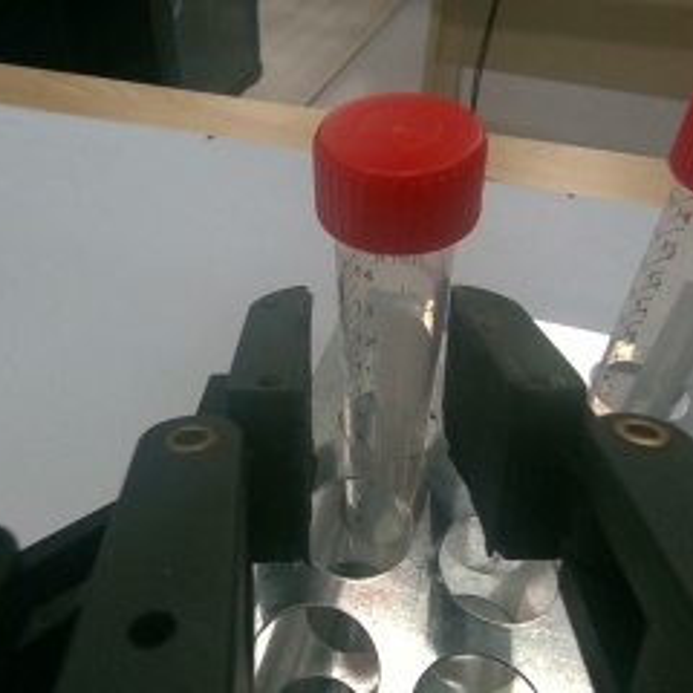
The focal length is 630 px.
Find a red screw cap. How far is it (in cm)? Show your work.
Location: (399, 142)
Edge pixels: (316, 173), (483, 173)
Apparent size = 483 - 316 = 167 px
Actual size: about 1.8 cm
Distance = focal length * actual size / apparent size = 630 * 1.8 / 167 = 6.8 cm
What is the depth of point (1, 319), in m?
0.245
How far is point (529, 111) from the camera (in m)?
1.954
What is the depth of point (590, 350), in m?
0.191
